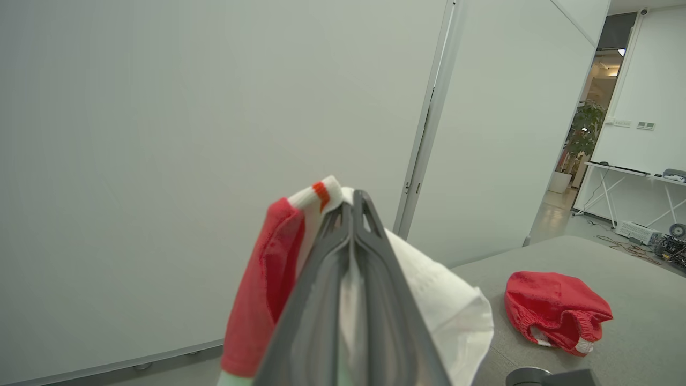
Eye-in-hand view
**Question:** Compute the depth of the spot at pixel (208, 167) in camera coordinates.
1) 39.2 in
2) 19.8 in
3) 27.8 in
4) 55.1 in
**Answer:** 2

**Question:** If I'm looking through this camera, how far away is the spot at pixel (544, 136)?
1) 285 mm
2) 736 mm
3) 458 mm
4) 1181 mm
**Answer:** 4

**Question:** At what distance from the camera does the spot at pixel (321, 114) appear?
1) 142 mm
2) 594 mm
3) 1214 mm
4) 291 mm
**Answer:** 2

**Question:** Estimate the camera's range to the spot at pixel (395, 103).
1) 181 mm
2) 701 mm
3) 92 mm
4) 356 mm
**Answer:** 2

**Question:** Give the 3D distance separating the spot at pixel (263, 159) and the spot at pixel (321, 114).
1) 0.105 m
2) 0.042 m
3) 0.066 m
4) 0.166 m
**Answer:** 4

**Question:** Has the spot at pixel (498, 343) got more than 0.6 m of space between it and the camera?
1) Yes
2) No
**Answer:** 2

